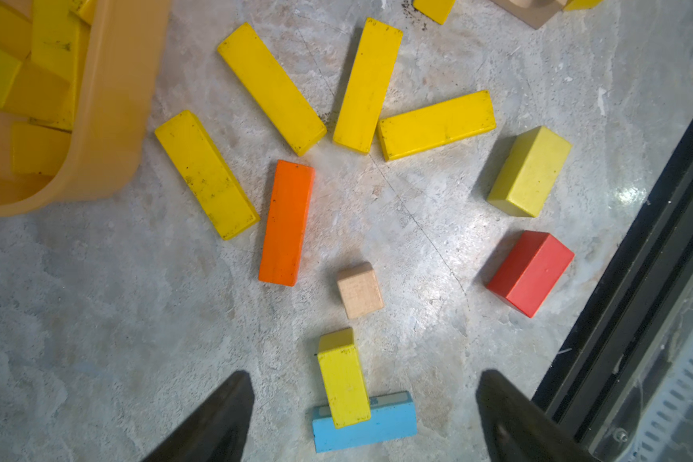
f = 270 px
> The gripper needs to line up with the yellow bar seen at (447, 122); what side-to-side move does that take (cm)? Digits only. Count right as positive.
6.4
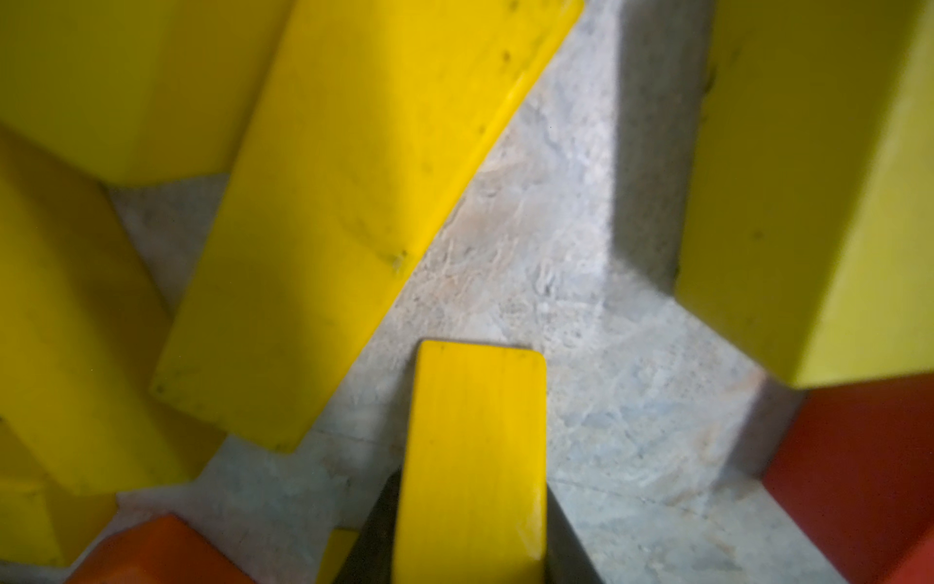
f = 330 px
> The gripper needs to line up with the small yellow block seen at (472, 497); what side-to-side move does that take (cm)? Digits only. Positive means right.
0.2
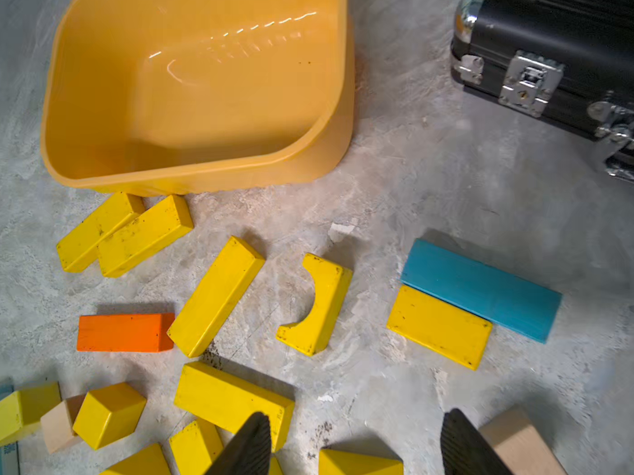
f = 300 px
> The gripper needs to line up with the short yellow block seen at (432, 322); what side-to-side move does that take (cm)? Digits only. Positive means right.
5.4
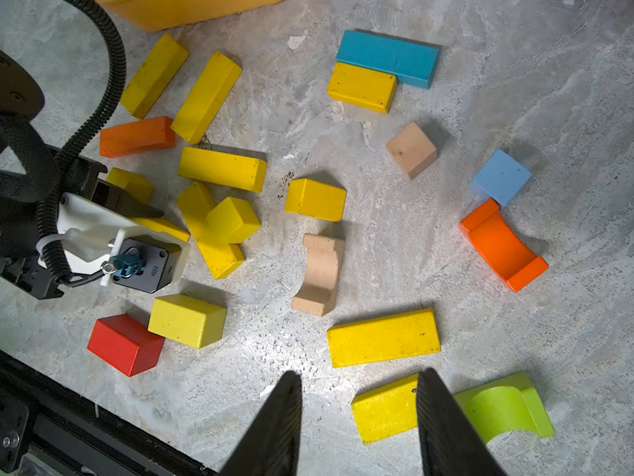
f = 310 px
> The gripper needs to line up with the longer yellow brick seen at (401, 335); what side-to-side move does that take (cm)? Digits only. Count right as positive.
4.1
